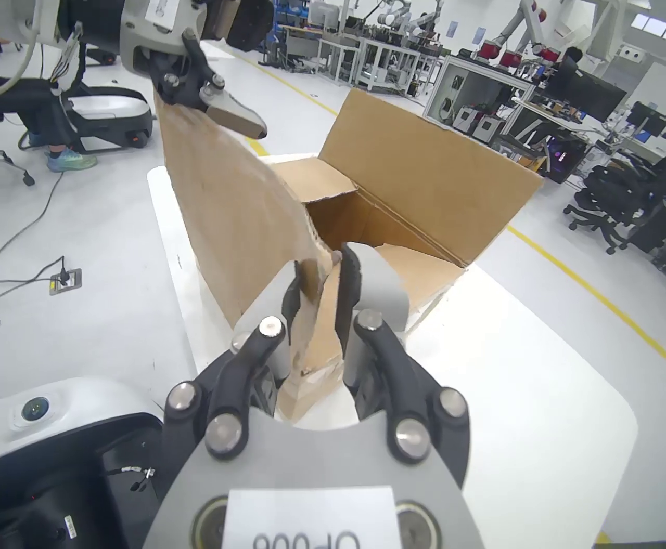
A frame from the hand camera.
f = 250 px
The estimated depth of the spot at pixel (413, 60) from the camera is 15 ft.
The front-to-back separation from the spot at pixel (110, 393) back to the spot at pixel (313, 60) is 14 ft.
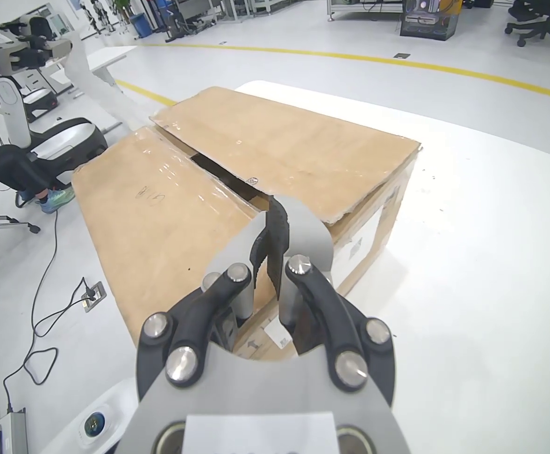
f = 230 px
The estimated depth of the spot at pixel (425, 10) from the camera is 6 ft.
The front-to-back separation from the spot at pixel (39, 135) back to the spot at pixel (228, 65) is 3 ft.
